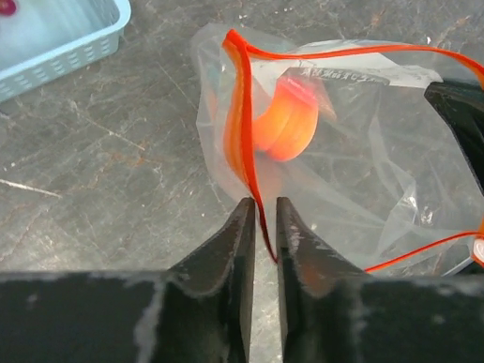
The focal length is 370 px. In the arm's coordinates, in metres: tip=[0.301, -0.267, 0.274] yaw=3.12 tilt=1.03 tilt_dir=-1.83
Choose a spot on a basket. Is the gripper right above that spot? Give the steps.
Basket: at (71, 17)
Spot straight below the gripper: (178, 200)
Offset right in the picture ≈ -0.109 m
Offset up in the picture ≈ 0.179 m
Picture right, in the arm's axes = (cos(yaw), sin(yaw)) = (cos(3.12), sin(3.12)) = (-1.000, 0.022)
Picture up, in the arm's axes = (-sin(yaw), cos(yaw)) = (-0.022, -1.000)
Move = offset right × picture right + offset up × picture up = -0.109 × (-1.000, 0.022) + 0.179 × (-0.022, -1.000) = (0.105, -0.181) m
New position = tip + move = (0.301, -0.267) + (0.105, -0.181) = (0.406, -0.448) m
Length of the move = √(0.105² + (-0.181)²) = 0.209 m
Lined up (within 0.02 m)? 0.209 ≥ 0.02, so no
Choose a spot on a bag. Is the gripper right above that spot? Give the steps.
Bag: at (325, 125)
Spot straight below the gripper: (178, 200)
Offset right in the picture ≈ 0.176 m
Offset up in the picture ≈ 0.092 m
Picture right, in the arm's axes = (cos(yaw), sin(yaw)) = (cos(3.12), sin(3.12)) = (-1.000, 0.022)
Picture up, in the arm's axes = (-sin(yaw), cos(yaw)) = (-0.022, -1.000)
Move = offset right × picture right + offset up × picture up = 0.176 × (-1.000, 0.022) + 0.092 × (-0.022, -1.000) = (-0.178, -0.088) m
New position = tip + move = (0.301, -0.267) + (-0.178, -0.088) = (0.123, -0.355) m
Length of the move = √((-0.178)² + (-0.088)²) = 0.199 m
Lined up (within 0.02 m)? 0.199 ≥ 0.02, so no
